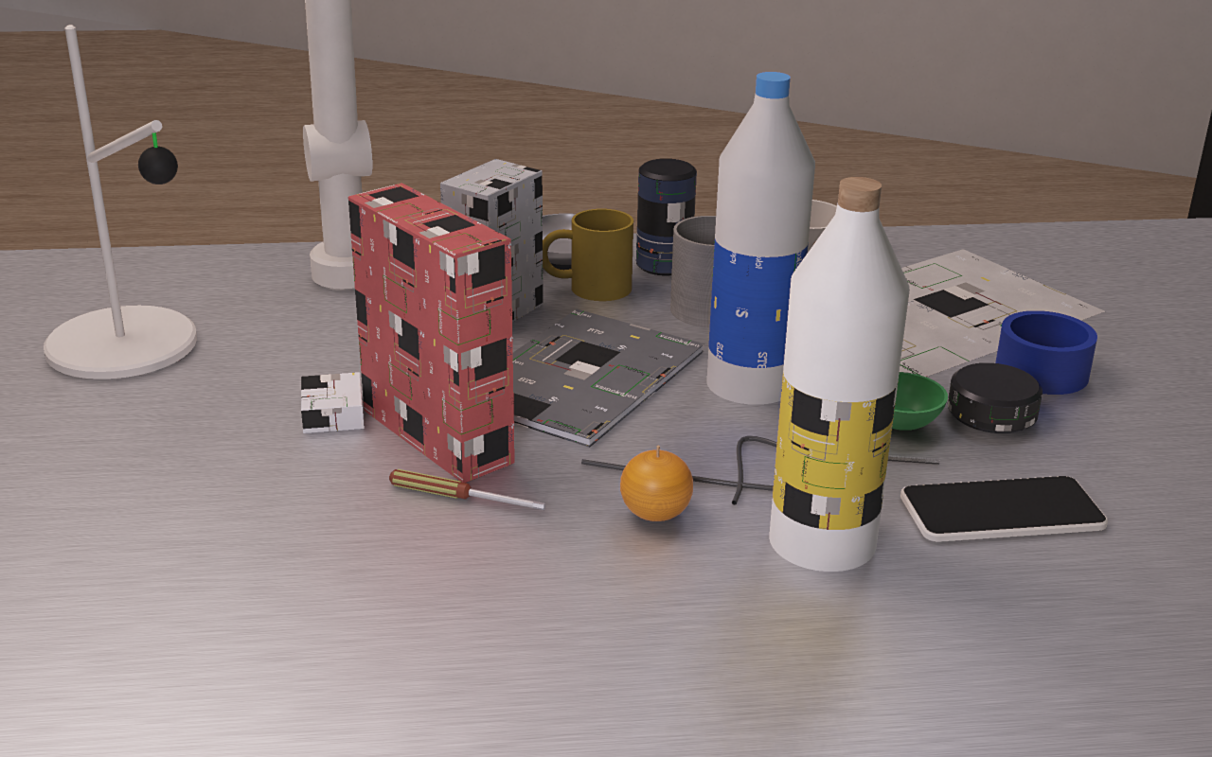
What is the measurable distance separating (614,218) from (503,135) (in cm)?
305.1

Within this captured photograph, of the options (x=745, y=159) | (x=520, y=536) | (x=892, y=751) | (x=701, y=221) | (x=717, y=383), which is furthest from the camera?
(x=701, y=221)

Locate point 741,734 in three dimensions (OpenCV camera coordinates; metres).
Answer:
(0.092, 0.242, 0.960)

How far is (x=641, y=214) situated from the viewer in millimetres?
1612

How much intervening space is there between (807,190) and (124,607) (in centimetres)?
68.1

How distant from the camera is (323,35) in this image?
1448 mm

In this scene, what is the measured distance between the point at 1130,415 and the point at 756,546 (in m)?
0.444

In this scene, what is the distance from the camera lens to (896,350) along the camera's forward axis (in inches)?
41.44

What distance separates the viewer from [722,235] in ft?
4.293

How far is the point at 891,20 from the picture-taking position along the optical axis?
447.8 centimetres

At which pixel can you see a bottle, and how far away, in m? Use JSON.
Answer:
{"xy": [839, 388], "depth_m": 1.050}

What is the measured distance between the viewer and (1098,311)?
5.139 ft

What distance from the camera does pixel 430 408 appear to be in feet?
4.062

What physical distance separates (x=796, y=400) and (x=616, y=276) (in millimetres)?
520

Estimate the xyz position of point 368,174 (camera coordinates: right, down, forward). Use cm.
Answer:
(-26.0, -22.4, 154.7)

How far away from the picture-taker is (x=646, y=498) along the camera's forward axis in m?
1.156

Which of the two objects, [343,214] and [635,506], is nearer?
[635,506]

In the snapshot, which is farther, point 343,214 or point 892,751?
point 343,214
